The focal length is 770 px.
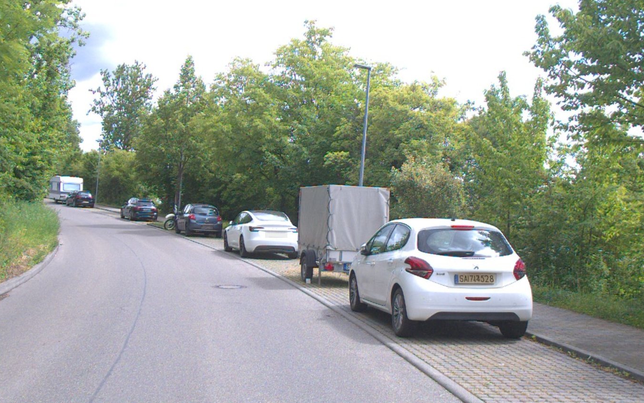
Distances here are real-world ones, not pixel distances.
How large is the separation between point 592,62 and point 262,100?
24.0 m

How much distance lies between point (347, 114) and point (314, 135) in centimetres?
324

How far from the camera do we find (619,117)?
1465 centimetres

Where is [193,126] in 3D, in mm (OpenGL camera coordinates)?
(-6520, 3595, -38666)

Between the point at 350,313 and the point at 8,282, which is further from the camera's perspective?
the point at 8,282

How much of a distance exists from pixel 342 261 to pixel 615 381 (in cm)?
878

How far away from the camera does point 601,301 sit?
13.1 meters

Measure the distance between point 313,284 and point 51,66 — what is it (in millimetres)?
27041

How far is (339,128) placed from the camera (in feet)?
94.7

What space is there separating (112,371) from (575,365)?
4.83 metres

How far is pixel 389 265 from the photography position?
10.5m

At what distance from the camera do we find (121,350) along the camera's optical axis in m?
8.65

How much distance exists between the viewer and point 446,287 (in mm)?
9376

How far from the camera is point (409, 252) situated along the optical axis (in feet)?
32.3

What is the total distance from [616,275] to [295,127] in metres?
20.8

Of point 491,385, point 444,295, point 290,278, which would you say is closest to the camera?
point 491,385

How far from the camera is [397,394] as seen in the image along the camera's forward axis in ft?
22.3

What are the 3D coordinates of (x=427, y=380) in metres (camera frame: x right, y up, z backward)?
(1.00, -1.63, -7.37)

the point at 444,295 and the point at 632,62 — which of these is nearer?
the point at 444,295

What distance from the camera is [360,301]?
12.2 meters

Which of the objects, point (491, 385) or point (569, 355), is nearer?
point (491, 385)

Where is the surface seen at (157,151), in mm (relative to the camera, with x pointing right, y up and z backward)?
(-9301, 2671, -42834)

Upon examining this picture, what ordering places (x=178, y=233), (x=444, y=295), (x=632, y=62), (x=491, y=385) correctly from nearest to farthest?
(x=491, y=385)
(x=444, y=295)
(x=632, y=62)
(x=178, y=233)
